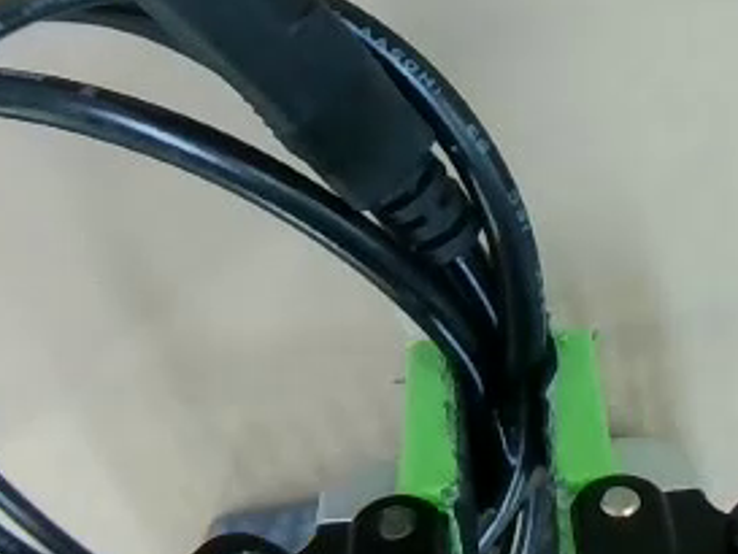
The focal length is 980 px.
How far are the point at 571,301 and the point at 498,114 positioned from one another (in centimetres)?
7.8

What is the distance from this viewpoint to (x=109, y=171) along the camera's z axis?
34.7 cm

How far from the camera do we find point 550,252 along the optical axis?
345mm

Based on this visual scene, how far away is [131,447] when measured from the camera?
410 mm

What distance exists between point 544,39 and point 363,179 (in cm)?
20.5

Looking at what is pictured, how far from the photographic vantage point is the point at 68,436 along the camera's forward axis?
41.1 centimetres

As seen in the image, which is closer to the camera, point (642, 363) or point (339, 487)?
point (642, 363)

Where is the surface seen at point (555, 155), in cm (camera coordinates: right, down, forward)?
(6.3, -4.1, 32.7)

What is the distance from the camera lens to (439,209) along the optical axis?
0.424ft

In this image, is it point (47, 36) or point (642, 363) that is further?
point (642, 363)

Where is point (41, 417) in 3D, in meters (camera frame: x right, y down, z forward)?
(-0.142, 0.062, 0.408)

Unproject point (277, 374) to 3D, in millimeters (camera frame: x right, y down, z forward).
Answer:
(-36, 38, 383)

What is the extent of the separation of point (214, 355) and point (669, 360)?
0.176 meters

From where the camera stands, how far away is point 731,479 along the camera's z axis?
15.38 inches

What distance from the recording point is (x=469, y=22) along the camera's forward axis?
12.12 inches

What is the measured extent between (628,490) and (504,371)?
3.6cm

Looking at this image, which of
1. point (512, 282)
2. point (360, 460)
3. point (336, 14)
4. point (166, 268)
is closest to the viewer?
point (336, 14)

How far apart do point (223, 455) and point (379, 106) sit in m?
0.310

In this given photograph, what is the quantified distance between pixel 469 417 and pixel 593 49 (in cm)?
19.9

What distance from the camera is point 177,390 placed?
39.2 cm

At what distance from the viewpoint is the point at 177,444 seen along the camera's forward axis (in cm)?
40.6

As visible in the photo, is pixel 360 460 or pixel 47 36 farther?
pixel 360 460

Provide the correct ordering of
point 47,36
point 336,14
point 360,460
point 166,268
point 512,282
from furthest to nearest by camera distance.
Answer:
point 360,460
point 166,268
point 47,36
point 512,282
point 336,14
